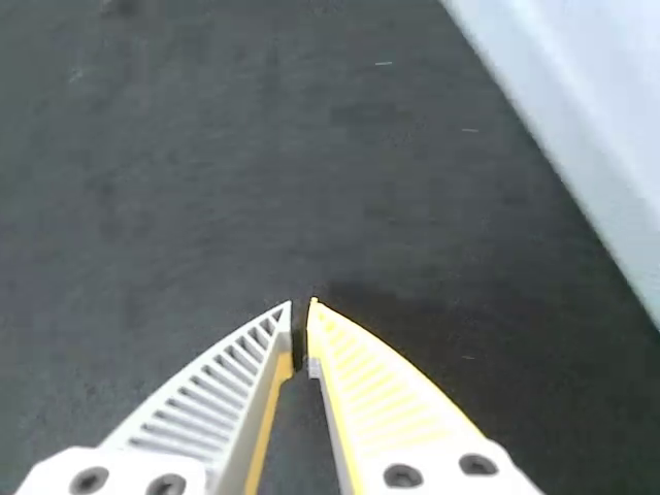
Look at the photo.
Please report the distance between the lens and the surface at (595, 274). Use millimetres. Depth: 145 millimetres.
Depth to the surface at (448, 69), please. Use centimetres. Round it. It's 15 centimetres away.
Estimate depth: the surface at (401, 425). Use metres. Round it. Somewhere near 0.08 metres.
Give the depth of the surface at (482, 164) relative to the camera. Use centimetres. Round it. It's 15 centimetres away.
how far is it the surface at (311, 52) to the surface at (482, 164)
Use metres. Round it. 0.07 metres
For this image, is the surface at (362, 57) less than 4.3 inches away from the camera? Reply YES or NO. NO
